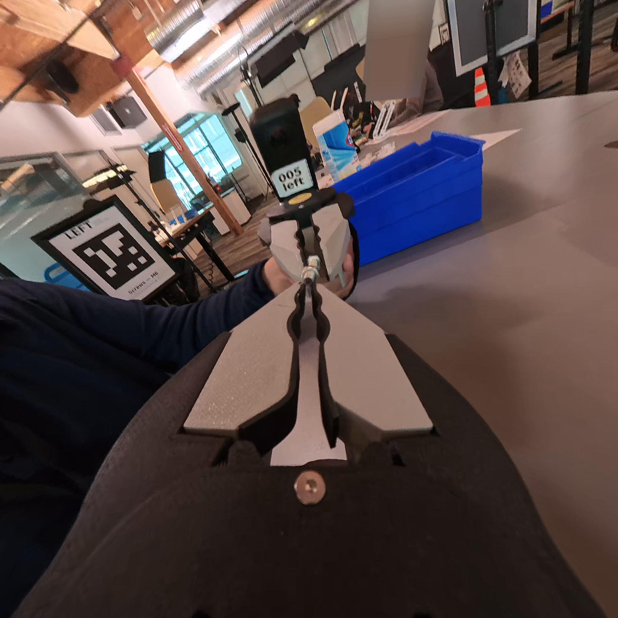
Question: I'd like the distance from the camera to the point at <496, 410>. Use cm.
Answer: Approximately 18.6 cm.

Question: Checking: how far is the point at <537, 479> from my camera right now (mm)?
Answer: Approximately 150 mm.

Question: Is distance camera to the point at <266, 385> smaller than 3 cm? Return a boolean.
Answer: False

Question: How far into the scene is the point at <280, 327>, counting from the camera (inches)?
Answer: Approximately 3.9 in.

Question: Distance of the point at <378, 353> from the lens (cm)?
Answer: Approximately 8.7 cm.

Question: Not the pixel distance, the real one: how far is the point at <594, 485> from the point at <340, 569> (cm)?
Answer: Approximately 18.6 cm.

